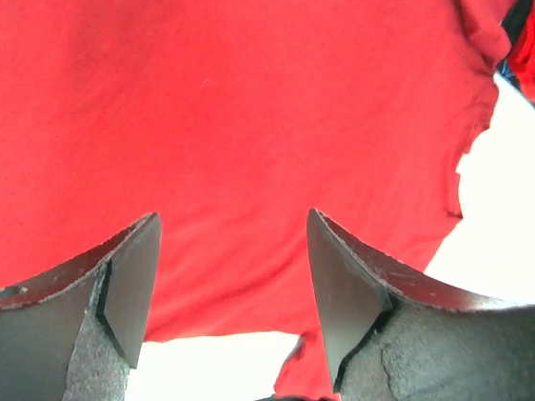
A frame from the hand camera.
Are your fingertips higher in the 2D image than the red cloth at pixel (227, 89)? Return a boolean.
False.
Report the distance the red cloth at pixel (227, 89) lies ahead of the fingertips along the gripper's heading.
19.3 cm.
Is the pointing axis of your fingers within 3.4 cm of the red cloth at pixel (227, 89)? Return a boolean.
False
